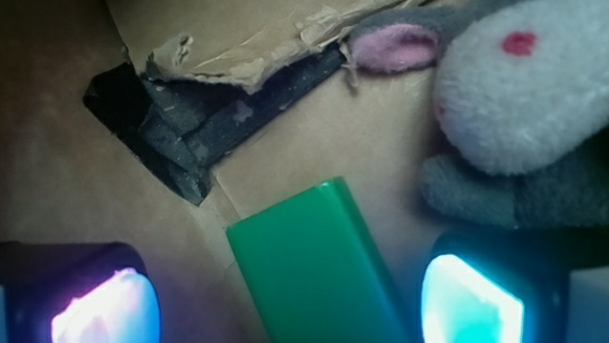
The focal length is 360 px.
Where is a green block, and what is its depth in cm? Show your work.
Location: (312, 265)
Edges: (268, 333), (389, 279)
Size in the image = sqrt((389 - 268)**2 + (333 - 279)**2) = 133 px
Real size ~ 3.0 cm
Depth = focal length * real size / size in the image = 360 * 3.0 / 133 = 8.1 cm
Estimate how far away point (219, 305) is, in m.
0.096
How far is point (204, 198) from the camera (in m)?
0.103
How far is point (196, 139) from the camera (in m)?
0.096
